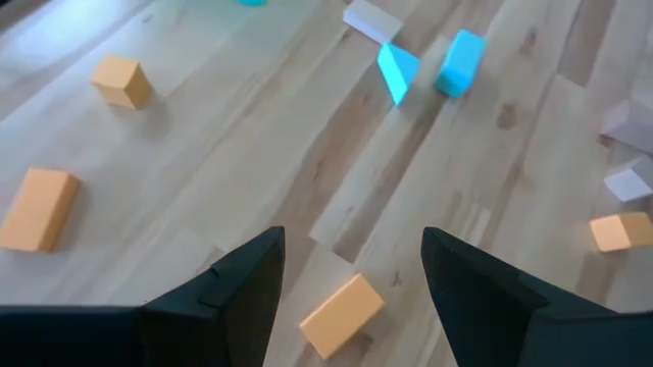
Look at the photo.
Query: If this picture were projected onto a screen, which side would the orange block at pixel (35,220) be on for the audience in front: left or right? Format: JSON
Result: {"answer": "left"}
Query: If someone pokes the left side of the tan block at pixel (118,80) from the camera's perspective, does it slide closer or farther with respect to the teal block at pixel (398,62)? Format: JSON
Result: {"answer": "closer"}
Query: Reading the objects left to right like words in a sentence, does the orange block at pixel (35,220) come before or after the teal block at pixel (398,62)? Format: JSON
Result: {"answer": "before"}
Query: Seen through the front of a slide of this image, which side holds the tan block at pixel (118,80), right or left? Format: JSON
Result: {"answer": "left"}
